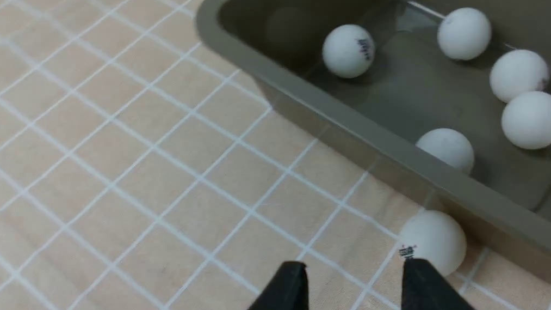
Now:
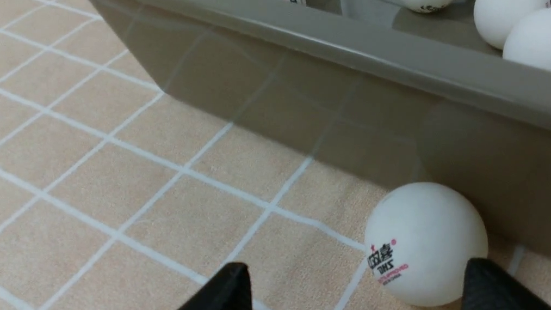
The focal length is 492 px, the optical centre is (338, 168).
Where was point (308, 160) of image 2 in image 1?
[366, 174]
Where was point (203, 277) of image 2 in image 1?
[302, 244]
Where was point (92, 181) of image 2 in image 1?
[231, 171]
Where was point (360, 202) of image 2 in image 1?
[396, 207]
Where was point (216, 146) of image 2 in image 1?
[307, 155]
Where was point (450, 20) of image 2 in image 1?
[475, 69]
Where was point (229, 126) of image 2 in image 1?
[315, 140]
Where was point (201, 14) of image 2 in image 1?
[327, 118]
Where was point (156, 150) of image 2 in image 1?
[269, 153]
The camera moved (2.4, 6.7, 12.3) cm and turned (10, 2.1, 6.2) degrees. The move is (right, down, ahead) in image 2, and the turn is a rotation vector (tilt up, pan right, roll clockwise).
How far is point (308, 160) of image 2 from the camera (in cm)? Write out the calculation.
In image 1: (366, 174)
Lens distortion: small
Without the rotation = (366, 174) rotated by (-10, -2.1, -6.2) degrees = (353, 259)
Disparity in y = 259 - 160 = 99 px
Pixels from centre = 259 - 168 = 91 px
Depth = (focal length * move down - pixels from centre * move ahead) / disparity = (492 * 6.7 - 91 * 12.3) / 99 = (3296.4 - 1119.3) / 99 = 2177.1 / 99 = 22.0 cm
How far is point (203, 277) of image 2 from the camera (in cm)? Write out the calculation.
In image 1: (302, 244)
Lens distortion: small
Without the rotation = (302, 244) rotated by (-10, -2.1, -6.2) degrees = (295, 340)
Disparity in x = 295 - 203 = 92 px
Pixels from centre = 295 - 338 = -43 px
Depth = (focal length * move right - pixels from centre * move ahead) / disparity = (492 * 2.4 - (-43) * 12.3) / 92 = (1180.8 - (-528.9)) / 92 = 1709.7 / 92 = 18.6 cm
